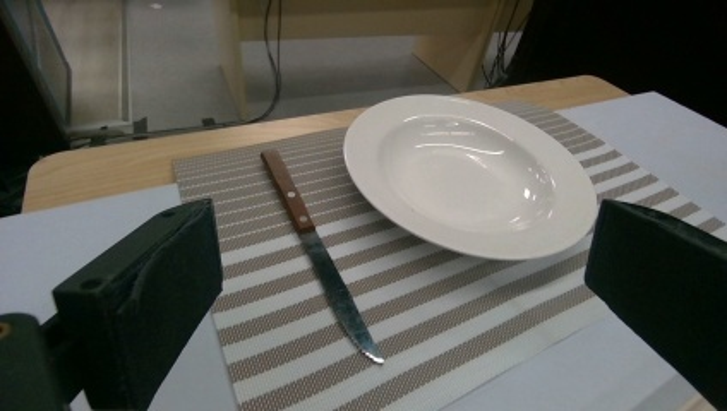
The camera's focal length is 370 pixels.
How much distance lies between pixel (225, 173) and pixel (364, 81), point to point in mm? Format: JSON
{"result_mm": 1782}
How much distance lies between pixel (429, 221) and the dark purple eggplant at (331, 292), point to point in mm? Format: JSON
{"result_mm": null}
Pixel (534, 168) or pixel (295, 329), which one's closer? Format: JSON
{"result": "pixel (295, 329)"}
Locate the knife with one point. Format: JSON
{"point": [321, 264]}
